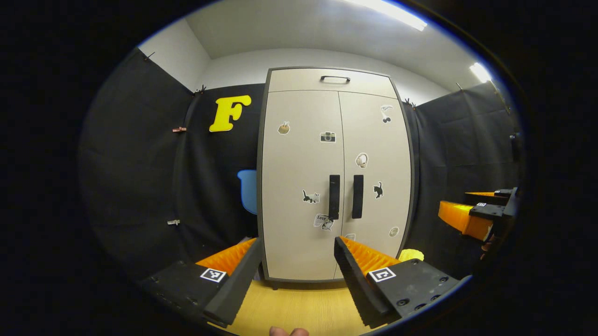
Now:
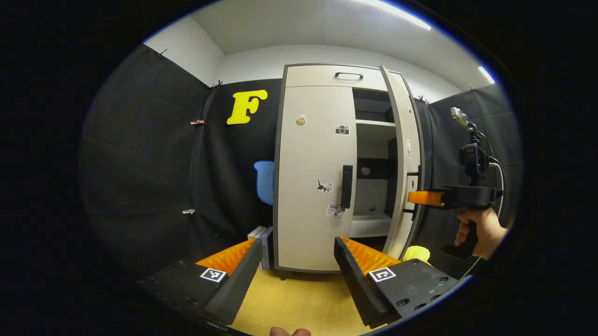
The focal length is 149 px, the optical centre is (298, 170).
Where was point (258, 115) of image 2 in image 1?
[241, 122]
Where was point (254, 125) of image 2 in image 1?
[237, 133]
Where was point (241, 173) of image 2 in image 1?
[224, 182]
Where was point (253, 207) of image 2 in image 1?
[237, 218]
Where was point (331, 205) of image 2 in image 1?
[318, 216]
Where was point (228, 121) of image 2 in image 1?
[210, 128]
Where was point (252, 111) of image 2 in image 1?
[235, 117]
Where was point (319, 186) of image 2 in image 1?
[305, 198]
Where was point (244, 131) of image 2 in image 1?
[226, 139]
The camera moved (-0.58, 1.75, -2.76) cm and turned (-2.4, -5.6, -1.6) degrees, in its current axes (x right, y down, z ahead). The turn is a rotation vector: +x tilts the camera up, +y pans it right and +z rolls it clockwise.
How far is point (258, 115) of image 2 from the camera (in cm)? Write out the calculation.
Same point in image 1: (241, 122)
Lens distortion: too large to triangulate
Depth: about 92.7 cm
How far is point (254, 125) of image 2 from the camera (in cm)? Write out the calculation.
Same point in image 1: (237, 133)
Lens distortion: too large to triangulate
Depth: about 92.7 cm
